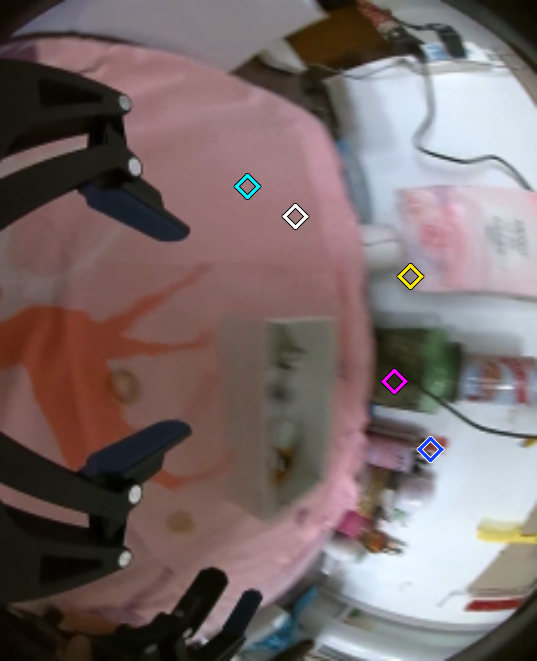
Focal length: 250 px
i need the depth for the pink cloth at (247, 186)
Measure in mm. 202 mm.
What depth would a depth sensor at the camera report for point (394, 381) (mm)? 296 mm.
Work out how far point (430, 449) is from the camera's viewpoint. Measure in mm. 321 mm.
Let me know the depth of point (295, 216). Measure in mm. 249 mm.
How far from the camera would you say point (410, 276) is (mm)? 250 mm.
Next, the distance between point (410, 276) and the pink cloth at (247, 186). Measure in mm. 203 mm.
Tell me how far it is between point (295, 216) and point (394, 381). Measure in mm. 240 mm.
